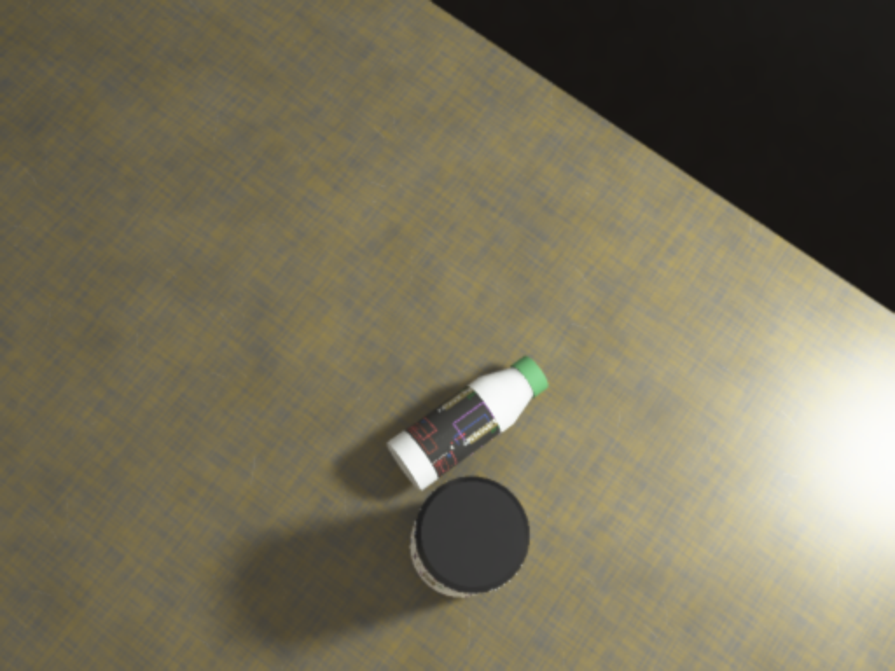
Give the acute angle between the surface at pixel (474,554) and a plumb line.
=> 90°
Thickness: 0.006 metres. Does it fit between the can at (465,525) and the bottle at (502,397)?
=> yes
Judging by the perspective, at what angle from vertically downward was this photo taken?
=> 16°
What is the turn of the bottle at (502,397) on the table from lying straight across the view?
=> 36°
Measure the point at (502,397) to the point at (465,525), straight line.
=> 0.123 metres
